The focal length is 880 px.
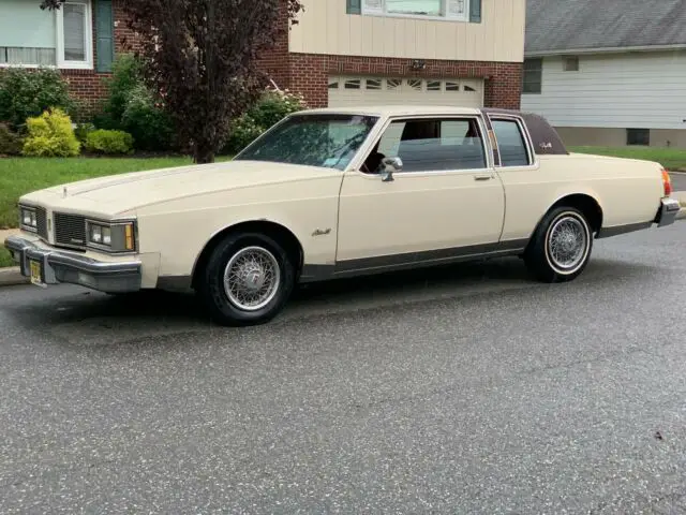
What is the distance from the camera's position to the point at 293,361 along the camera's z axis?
5.61 metres

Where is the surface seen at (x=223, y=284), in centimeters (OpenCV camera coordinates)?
(-85, 19, 626)

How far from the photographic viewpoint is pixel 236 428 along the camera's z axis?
440 cm

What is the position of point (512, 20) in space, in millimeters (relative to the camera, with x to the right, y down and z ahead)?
(4095, -5697, 21250)

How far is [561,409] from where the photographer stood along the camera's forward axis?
4723 mm

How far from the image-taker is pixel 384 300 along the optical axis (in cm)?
741

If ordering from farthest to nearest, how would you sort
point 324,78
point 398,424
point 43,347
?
1. point 324,78
2. point 43,347
3. point 398,424

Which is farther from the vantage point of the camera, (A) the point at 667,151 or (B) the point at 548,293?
(A) the point at 667,151

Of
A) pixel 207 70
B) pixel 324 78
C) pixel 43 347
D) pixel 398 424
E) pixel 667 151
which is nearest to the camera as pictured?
pixel 398 424

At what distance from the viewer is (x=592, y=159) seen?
8.41 m

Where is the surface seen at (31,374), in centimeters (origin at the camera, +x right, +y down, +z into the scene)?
(-185, 70, 524)

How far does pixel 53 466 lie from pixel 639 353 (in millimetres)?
3769

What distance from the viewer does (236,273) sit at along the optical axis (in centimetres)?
634

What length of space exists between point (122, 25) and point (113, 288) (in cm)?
1373

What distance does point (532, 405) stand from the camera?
4.79 meters

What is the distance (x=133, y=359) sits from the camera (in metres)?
5.59

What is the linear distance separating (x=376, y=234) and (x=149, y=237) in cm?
185

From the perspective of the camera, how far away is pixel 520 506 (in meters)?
3.58

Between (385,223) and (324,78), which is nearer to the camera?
(385,223)

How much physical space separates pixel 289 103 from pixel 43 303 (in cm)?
1098

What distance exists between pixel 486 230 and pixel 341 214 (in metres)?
1.52

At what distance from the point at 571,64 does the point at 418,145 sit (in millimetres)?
24014

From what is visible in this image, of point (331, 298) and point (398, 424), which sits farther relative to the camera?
point (331, 298)
